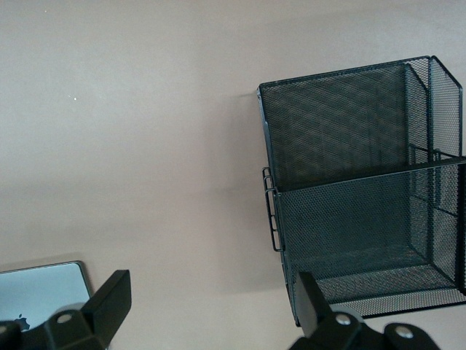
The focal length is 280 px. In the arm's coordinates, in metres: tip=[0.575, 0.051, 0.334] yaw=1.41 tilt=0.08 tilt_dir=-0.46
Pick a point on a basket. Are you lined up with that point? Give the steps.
Basket: at (349, 219)
Spot straight below the gripper: (231, 172)
Gap right in the image ≈ 0.213 m
Gap up in the image ≈ -0.087 m
Image right, in the arm's axes = (cos(yaw), sin(yaw)) = (cos(1.41), sin(1.41)) = (0.160, 0.987)
Image up, in the arm's axes = (-sin(yaw), cos(yaw)) = (-0.987, 0.160)
Move = gap right * image right + gap up * image up = 0.213 * (0.160, 0.987) + (-0.087) * (-0.987, 0.160) = (0.120, 0.196) m
Goal = tip + move = (0.575, 0.051) + (0.120, 0.196) = (0.695, 0.247) m
Distance to move = sqrt(0.120^2 + 0.196^2) = 0.230 m
Lined up (within 0.02 m)? 0.230 >= 0.02, so no
